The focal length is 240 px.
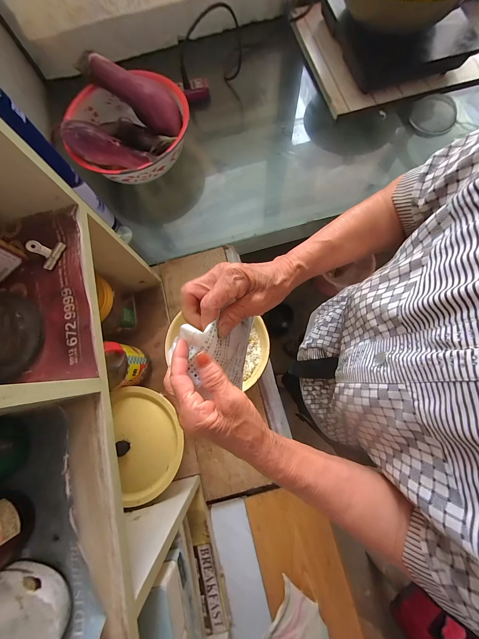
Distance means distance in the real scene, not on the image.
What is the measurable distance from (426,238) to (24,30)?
1034 millimetres

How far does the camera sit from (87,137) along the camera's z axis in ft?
1.642

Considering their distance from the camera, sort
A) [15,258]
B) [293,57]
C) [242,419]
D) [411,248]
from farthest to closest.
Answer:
[293,57] → [15,258] → [411,248] → [242,419]

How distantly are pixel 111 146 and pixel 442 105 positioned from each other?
32.61 inches

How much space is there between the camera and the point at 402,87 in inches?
23.56

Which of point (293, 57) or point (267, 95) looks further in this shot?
point (267, 95)

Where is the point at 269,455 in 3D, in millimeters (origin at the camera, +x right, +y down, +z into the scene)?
(27, 124, 217)

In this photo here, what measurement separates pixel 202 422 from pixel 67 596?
0.218m

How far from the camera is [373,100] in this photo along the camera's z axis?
0.605 metres

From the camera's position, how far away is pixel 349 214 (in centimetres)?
29.2

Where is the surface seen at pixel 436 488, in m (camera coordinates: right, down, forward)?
(0.148, 0.127, 0.178)

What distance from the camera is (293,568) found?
504 millimetres

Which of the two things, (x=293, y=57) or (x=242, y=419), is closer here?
(x=242, y=419)

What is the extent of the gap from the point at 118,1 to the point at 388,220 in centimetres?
87.9

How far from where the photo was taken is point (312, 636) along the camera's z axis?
0.455 meters

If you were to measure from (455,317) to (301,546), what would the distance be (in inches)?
24.39

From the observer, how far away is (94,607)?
0.753 ft

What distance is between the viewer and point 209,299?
0.229 meters

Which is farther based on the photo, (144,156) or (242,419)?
(144,156)

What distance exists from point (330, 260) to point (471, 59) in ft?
2.512

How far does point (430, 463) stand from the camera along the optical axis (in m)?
0.187

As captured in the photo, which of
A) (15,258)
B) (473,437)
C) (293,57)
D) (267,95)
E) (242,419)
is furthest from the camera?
(267,95)

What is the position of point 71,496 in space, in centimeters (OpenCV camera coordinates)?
(-17.0, 17.9, 24.1)
